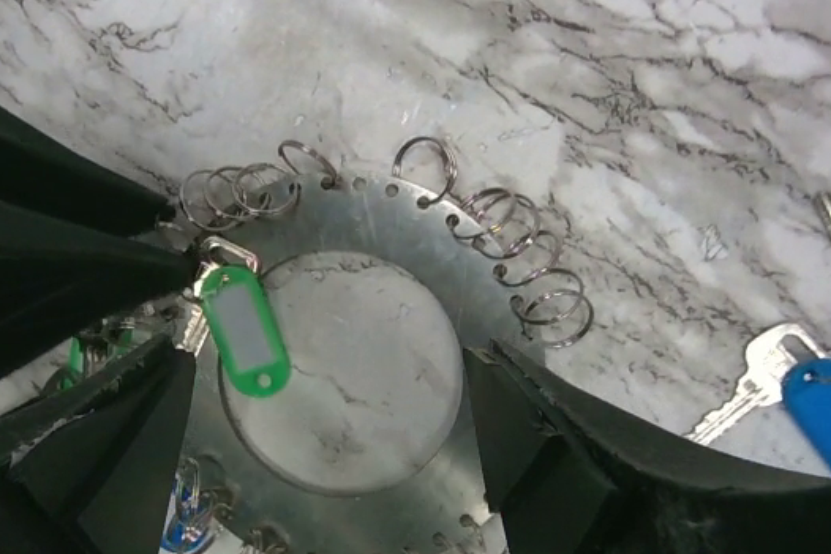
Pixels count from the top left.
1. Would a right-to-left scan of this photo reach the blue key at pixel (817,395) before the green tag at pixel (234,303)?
yes
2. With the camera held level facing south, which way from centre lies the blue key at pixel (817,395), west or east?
west
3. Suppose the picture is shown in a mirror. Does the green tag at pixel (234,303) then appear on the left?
no
